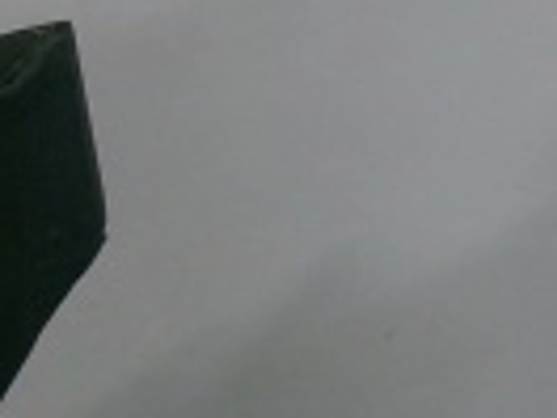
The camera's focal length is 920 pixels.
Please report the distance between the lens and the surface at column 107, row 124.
0.149m.
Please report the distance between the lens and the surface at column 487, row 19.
0.161m.
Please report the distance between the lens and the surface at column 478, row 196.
0.144m.
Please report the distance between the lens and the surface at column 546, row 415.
0.128m.
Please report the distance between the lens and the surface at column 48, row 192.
0.093m.
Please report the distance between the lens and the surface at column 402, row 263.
0.138m.
